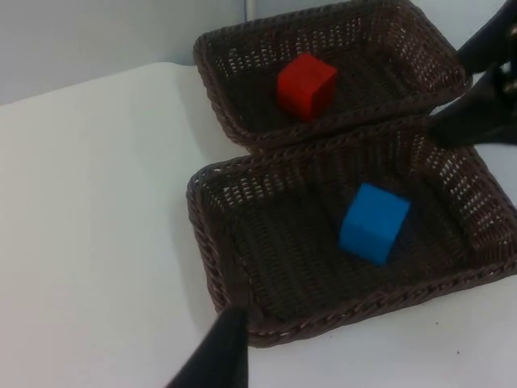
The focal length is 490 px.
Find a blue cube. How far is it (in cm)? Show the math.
Position in the image: (372, 222)
Opposite edges: (358, 255), (386, 191)
Span in pixels = √((386 - 358)² + (255 - 191)²) = 70 px
Physical span ≈ 6.8 cm
Depth = focal length × physical span / span in pixels = 490 × 6.8 / 70 = 47.6 cm
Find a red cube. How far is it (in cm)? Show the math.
Position in the image: (305, 85)
Opposite edges: (291, 112), (321, 60)
Span in pixels = √((321 - 291)² + (112 - 60)²) = 60 px
Physical span ≈ 6.7 cm
Depth = focal length × physical span / span in pixels = 490 × 6.7 / 60 = 54.7 cm
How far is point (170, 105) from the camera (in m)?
0.636
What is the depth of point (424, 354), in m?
0.455
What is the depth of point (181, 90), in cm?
65.1
